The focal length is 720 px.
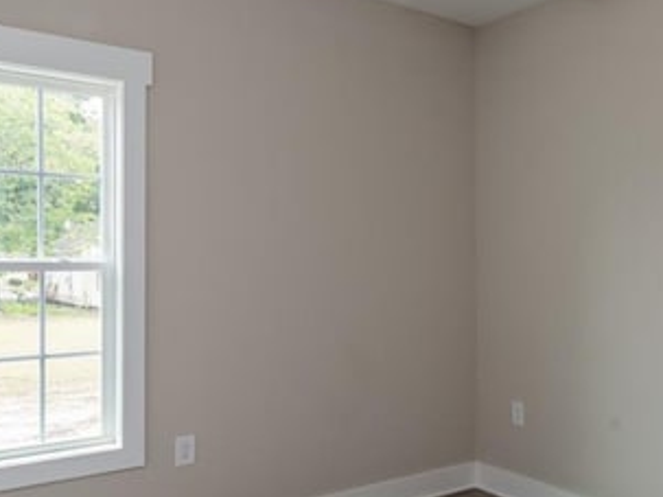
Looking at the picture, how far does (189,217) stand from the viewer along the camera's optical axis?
3.37 m

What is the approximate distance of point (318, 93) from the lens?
372 cm

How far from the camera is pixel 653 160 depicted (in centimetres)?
317

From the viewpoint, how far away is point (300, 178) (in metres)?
3.66

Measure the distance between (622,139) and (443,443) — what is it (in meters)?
2.00

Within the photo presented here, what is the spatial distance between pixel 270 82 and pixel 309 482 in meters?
2.00

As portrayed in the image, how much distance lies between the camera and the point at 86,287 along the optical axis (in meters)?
3.24

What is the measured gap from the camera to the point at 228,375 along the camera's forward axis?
345 centimetres

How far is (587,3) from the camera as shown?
11.5 ft

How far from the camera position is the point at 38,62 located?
10.00 feet

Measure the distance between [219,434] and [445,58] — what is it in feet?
7.94

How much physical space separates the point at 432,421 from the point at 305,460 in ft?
2.73

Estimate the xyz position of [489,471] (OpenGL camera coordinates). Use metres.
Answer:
(0.94, -1.32, -4.12)

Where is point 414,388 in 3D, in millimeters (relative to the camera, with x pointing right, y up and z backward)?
(479, -796, -4021)

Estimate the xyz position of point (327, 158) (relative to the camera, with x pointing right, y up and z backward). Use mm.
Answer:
(-8, 459, -3742)

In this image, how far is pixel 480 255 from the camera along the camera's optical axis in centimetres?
425

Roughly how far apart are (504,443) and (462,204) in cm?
142

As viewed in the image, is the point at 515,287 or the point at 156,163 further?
the point at 515,287

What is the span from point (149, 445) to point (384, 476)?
1298 mm

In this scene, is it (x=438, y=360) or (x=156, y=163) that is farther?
(x=438, y=360)

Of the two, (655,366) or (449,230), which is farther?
(449,230)
